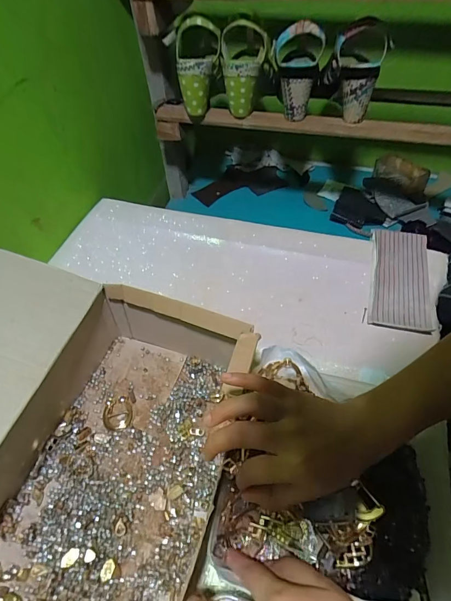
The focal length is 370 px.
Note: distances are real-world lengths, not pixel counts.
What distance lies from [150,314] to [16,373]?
0.156 meters

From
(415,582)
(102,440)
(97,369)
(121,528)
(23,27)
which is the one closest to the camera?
(415,582)

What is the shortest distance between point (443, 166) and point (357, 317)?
2.065 ft

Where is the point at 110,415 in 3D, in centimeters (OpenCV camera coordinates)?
(-13.8, 13.8, 44.5)

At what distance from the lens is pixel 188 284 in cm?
57.7

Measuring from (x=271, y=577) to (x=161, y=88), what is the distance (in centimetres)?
80.5

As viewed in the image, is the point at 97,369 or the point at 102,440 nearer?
the point at 102,440

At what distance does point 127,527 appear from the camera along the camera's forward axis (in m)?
0.372

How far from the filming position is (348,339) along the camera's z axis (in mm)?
508

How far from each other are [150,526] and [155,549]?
2.3cm

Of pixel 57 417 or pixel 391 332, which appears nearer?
pixel 57 417

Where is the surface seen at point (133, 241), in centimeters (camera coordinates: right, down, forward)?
(-16.0, -10.2, 64.0)

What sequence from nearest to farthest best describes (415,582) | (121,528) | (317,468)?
(317,468) < (415,582) < (121,528)

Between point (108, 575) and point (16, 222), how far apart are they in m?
0.474

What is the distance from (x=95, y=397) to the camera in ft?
1.513

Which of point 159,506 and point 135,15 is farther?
point 135,15

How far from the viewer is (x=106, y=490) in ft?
1.288

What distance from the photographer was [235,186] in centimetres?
97.6

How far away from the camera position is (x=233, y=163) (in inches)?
39.48

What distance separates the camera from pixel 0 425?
0.332m

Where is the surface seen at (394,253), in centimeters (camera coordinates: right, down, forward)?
(25.8, -7.1, 56.2)

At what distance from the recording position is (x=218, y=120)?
67.1 cm

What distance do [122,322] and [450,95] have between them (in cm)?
75.2
